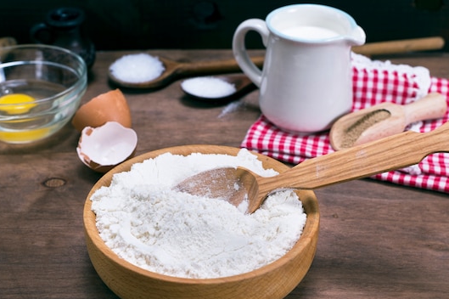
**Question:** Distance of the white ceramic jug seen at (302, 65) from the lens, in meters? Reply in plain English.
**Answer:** Relative to the camera, the white ceramic jug seen at (302, 65) sits at a depth of 0.737 m.

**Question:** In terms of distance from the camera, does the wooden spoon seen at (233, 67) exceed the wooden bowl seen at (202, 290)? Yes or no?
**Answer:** yes

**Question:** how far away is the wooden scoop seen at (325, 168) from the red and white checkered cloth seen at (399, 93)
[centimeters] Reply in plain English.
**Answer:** The distance of the red and white checkered cloth seen at (399, 93) from the wooden scoop seen at (325, 168) is about 21.6 cm.

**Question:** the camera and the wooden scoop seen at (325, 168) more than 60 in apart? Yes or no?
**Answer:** no

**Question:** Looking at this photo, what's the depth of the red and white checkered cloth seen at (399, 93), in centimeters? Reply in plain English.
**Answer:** The depth of the red and white checkered cloth seen at (399, 93) is 81.4 cm.

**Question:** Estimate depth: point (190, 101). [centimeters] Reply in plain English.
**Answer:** Point (190, 101) lies at roughly 84.4 cm from the camera.

